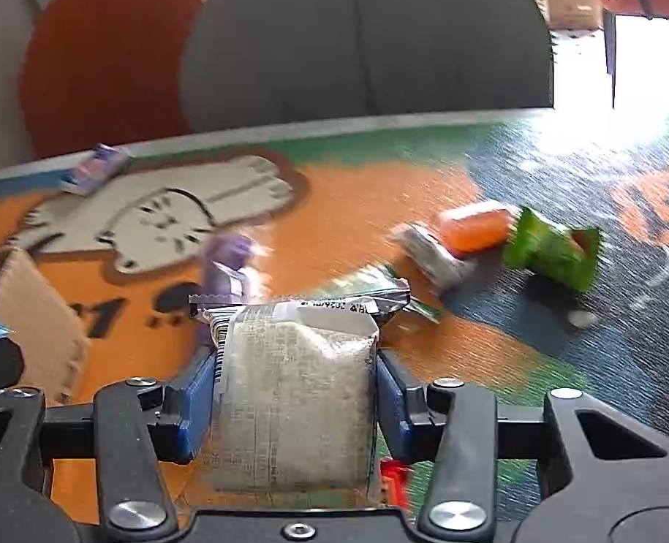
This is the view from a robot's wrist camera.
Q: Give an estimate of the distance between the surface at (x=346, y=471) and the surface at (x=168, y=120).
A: roughly 36.1 in
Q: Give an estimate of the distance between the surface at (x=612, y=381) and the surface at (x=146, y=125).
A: roughly 35.7 in
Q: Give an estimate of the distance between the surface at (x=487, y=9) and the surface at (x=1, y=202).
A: roughly 24.9 in
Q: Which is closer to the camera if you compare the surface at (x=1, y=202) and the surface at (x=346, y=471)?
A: the surface at (x=346, y=471)
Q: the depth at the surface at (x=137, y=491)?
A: roughly 2.5 in
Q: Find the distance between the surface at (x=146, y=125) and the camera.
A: roughly 37.3 in
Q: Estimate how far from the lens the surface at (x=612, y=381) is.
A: roughly 10.5 in
